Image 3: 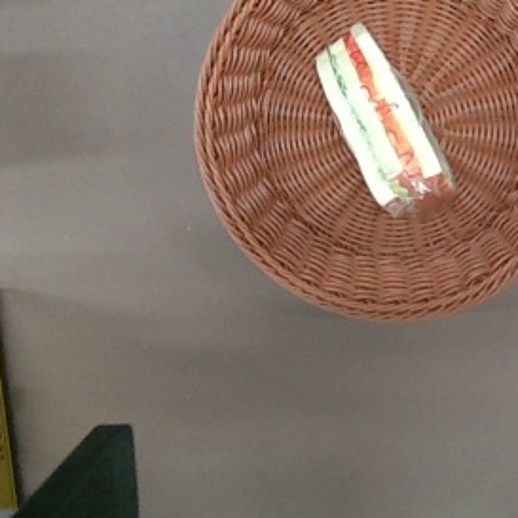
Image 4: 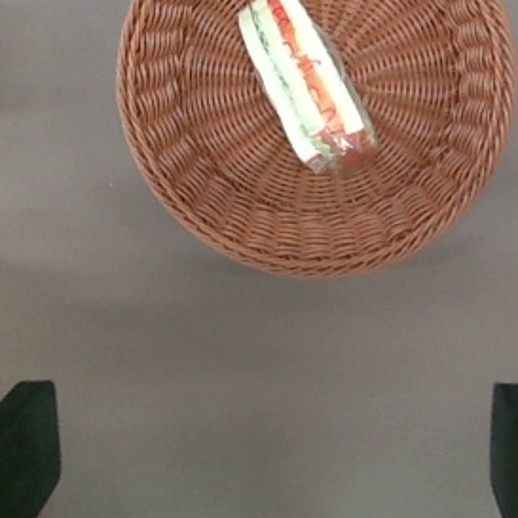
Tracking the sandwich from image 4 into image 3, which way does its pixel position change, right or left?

Right

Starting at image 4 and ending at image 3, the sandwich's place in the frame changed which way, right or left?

Right

